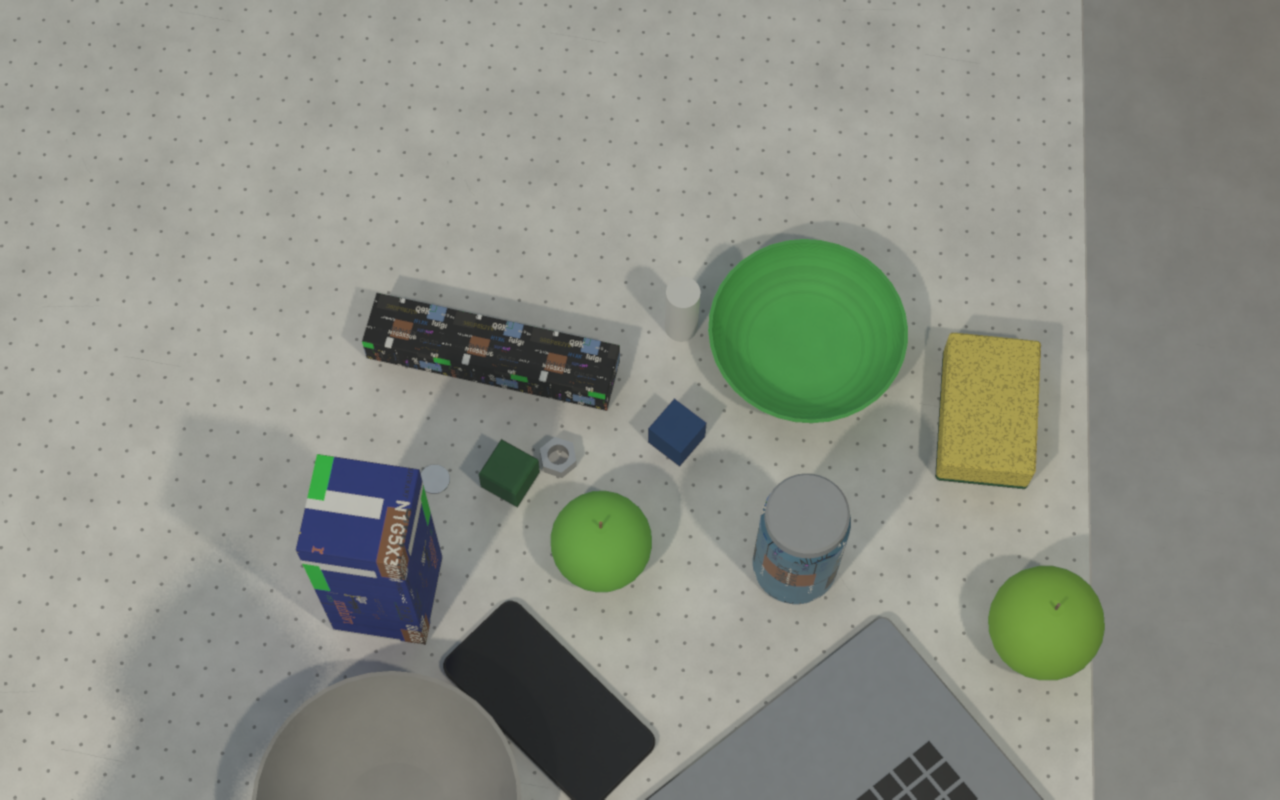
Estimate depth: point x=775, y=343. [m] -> 1.71
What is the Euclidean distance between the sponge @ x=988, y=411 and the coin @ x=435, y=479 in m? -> 0.43
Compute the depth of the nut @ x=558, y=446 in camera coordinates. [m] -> 1.67
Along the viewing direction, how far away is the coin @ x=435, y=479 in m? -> 1.67
